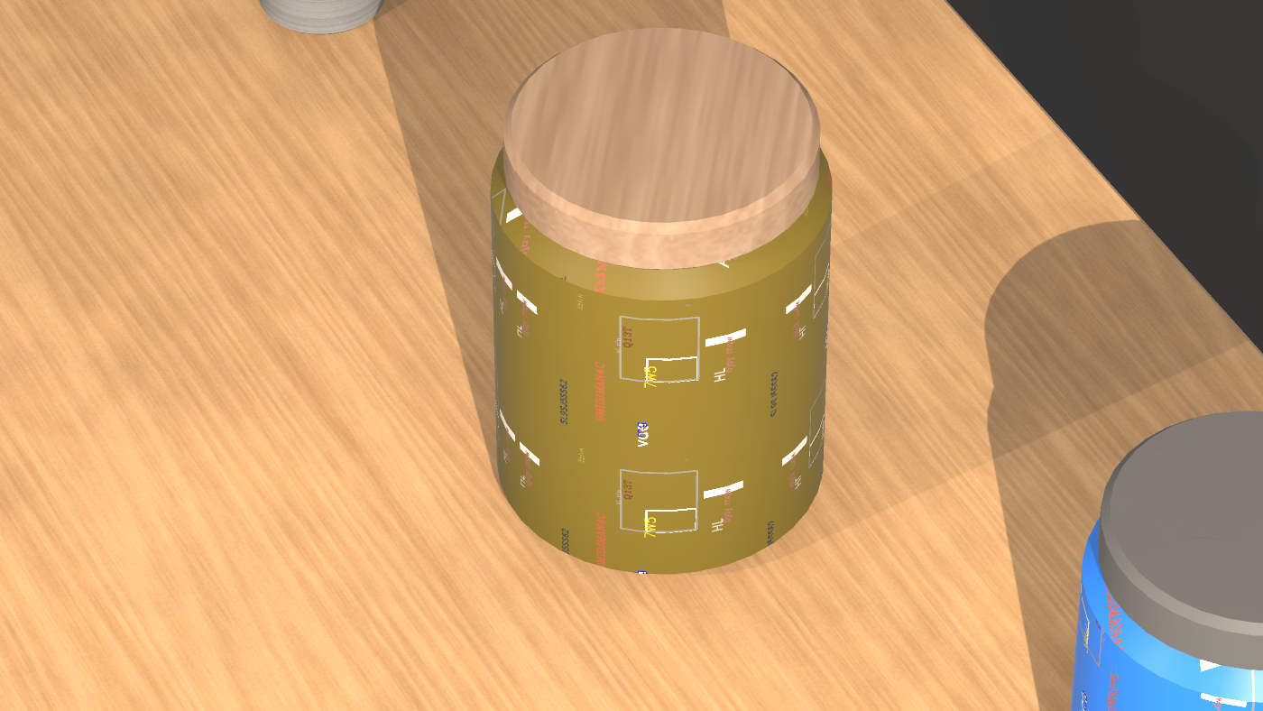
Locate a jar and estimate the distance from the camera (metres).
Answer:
(660, 300), 1.277 metres

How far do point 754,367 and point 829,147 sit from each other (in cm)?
18.1

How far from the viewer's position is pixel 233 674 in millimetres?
1322

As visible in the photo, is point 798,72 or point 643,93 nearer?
point 643,93

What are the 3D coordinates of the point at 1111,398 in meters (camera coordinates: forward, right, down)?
(1.395, 0.125, 0.011)

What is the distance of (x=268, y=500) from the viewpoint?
136.7 centimetres

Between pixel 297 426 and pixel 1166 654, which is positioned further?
pixel 297 426

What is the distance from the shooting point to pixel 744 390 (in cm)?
130.4

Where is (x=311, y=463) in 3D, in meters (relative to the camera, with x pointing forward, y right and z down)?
(1.377, -0.082, 0.028)

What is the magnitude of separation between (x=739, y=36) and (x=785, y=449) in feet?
0.69

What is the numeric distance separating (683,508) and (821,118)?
0.622 feet

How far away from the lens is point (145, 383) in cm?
140.0

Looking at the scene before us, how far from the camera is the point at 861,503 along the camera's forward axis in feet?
4.48

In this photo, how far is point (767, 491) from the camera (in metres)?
1.33

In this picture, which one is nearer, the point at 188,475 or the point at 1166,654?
the point at 1166,654

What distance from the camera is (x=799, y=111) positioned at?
1.30 meters

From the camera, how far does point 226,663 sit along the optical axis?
132.5 centimetres

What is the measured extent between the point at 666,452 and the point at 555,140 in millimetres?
83
